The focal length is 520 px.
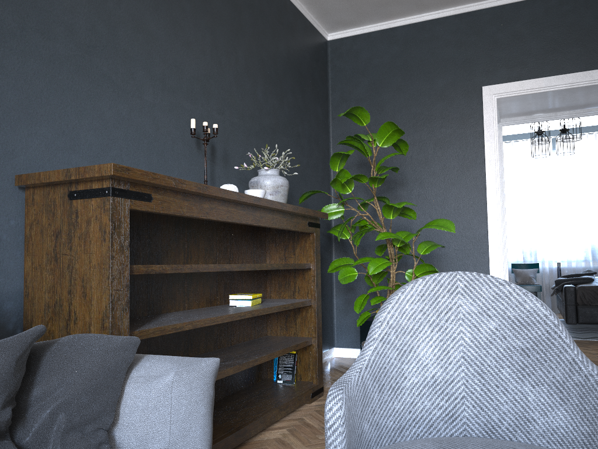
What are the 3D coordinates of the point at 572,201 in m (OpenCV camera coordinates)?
(4.25, -0.49, 8.05)

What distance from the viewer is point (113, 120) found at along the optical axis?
230 centimetres

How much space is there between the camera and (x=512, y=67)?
422cm

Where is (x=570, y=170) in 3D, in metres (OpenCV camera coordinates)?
(4.23, -0.97, 8.05)

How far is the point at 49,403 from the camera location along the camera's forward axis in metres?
1.10

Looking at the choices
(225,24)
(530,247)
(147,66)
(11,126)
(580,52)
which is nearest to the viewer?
(11,126)

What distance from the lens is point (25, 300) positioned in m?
1.83

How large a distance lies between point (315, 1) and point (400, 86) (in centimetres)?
103

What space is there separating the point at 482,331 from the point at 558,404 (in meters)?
0.23

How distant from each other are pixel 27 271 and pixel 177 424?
95cm

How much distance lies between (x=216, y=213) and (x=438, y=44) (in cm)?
312

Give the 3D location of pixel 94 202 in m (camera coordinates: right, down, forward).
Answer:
(-0.68, -0.10, 1.72)

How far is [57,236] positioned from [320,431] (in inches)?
62.4

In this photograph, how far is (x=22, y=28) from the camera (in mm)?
1903

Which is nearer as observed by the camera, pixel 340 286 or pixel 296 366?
pixel 296 366

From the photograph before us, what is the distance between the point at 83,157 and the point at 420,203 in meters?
3.04

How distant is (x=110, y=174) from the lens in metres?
1.65

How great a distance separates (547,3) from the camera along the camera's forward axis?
414 cm

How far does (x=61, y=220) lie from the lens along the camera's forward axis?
1.78 meters

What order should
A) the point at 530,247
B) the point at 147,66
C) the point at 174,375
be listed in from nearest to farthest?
the point at 174,375 → the point at 147,66 → the point at 530,247

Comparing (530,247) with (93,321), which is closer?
(93,321)

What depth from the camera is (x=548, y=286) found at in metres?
8.15

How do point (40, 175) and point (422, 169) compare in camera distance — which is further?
point (422, 169)
